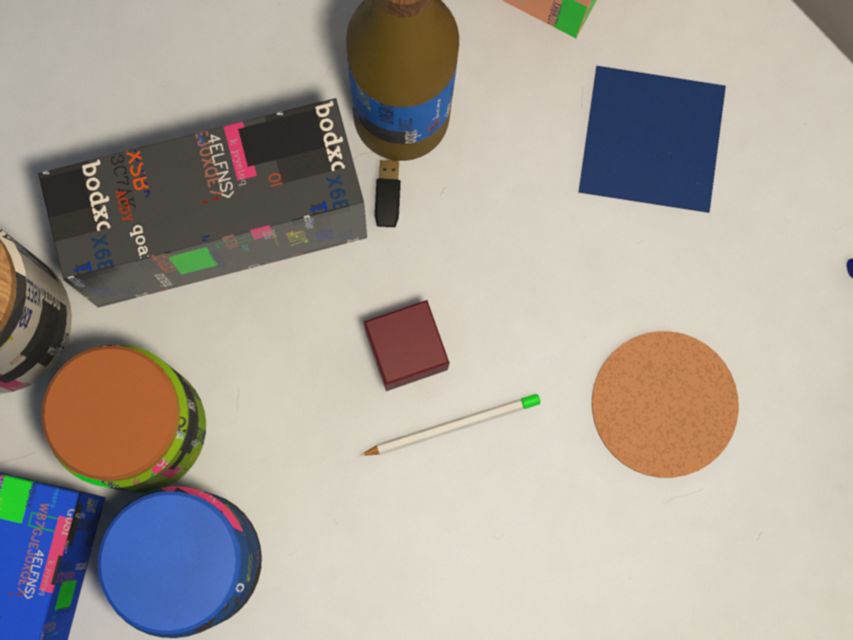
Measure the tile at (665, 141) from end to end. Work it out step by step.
Actual span ≈ 8.1 cm
Opposite edges: (587, 129), (717, 149)
Apparent span = √((717 - 587)² + (149 - 129)²) = 132 px
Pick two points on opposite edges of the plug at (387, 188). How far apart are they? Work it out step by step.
Actual span ≈ 4.1 cm
Opposite edges: (386, 227), (389, 161)
Apparent span = √((389 - 386)² + (227 - 161)²) = 66 px
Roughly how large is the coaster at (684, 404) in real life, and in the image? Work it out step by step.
Actual span ≈ 8.8 cm
Opposite edges: (591, 404), (738, 404)
Apparent span = 738 - 591 = 147 px
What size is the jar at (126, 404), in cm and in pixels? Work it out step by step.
Actual span ≈ 7.7 cm
Opposite edges: (110, 488), (138, 347)
Apparent span = √((138 - 110)² + (488 - 347)²) = 144 px
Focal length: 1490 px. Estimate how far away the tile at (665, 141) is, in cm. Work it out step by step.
Distance from the camera = focal length × actual span / apparent span = 1490 × 8.1 / 132 = 91.4 cm
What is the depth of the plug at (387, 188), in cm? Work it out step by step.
Distance from the camera = focal length × actual span / apparent span = 1490 × 4.1 / 66 = 92.6 cm
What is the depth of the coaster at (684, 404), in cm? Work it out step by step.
Distance from the camera = focal length × actual span / apparent span = 1490 × 8.8 / 147 = 89.2 cm
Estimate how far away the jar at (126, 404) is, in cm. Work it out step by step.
Distance from the camera = focal length × actual span / apparent span = 1490 × 7.7 / 144 = 79.7 cm
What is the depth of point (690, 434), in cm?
89.7
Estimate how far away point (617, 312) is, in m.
0.911
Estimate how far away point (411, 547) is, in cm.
88.7
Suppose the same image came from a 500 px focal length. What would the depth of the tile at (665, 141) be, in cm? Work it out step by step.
Distance from the camera = focal length × actual span / apparent span = 500 × 8.1 / 132 = 30.7 cm
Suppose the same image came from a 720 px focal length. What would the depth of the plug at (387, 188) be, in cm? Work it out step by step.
Distance from the camera = focal length × actual span / apparent span = 720 × 4.1 / 66 = 44.7 cm
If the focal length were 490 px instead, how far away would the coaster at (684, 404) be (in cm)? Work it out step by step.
Distance from the camera = focal length × actual span / apparent span = 490 × 8.8 / 147 = 29.3 cm
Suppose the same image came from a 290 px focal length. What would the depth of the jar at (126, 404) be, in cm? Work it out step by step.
Distance from the camera = focal length × actual span / apparent span = 290 × 7.7 / 144 = 15.5 cm
